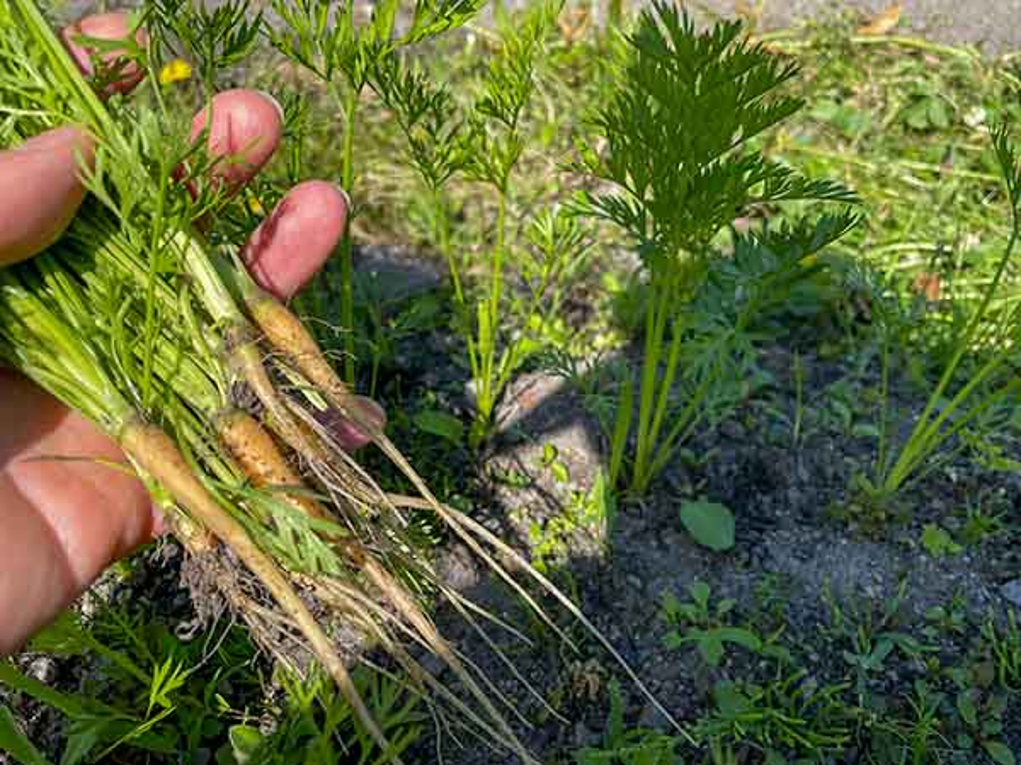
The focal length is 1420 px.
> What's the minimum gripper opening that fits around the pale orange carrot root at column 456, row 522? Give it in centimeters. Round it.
Approximately 1 cm.
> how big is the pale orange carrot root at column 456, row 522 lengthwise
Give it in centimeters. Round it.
14 cm or so.
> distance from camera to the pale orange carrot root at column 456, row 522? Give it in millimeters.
The pale orange carrot root at column 456, row 522 sits about 328 mm away.
